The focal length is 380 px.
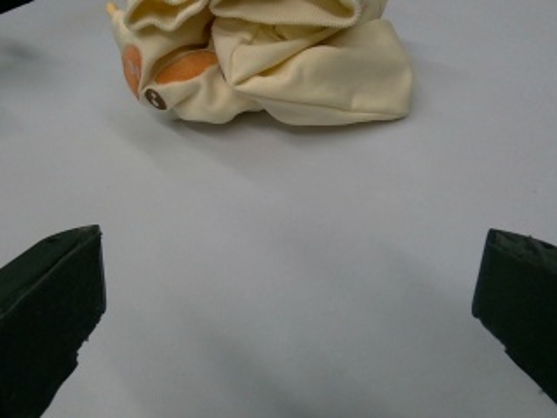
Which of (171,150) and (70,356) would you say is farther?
(171,150)

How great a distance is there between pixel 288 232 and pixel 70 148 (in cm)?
17.2

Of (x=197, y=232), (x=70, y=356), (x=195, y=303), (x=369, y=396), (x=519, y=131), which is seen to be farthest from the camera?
(x=519, y=131)

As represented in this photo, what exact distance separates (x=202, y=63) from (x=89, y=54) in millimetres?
199

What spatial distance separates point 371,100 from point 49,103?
10.00 inches

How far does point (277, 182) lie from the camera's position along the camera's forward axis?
20.7 cm

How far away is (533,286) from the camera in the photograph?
2.98 inches

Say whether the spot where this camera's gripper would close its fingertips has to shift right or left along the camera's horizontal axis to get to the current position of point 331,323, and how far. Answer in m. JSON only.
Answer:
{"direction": "right", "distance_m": 0.021}

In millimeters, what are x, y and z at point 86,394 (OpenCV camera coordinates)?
(-75, 73, 142)

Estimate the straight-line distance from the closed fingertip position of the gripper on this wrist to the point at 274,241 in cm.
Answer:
6.9

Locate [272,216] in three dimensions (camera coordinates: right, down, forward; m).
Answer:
(-0.003, 0.004, 0.191)

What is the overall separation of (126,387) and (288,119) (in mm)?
155

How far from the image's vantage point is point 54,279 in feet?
0.216

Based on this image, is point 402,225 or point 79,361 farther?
point 402,225

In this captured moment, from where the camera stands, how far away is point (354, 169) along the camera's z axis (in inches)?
8.14

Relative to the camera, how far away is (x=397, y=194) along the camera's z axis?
0.192m

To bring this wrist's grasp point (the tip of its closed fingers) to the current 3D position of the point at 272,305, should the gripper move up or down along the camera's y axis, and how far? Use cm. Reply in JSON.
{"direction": "down", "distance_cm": 3.4}

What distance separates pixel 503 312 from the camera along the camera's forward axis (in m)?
0.083

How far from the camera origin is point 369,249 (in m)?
0.172

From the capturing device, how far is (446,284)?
0.158m

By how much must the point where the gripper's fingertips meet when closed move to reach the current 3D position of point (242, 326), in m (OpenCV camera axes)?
(-0.015, 0.042, 0.042)

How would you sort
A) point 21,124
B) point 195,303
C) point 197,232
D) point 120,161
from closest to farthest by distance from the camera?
1. point 195,303
2. point 197,232
3. point 120,161
4. point 21,124

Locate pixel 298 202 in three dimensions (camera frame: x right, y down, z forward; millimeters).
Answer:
(10, -3, 195)

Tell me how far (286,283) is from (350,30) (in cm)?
14.9

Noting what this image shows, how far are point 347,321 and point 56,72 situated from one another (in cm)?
33.9

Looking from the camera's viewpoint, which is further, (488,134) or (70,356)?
(488,134)

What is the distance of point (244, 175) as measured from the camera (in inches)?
8.41
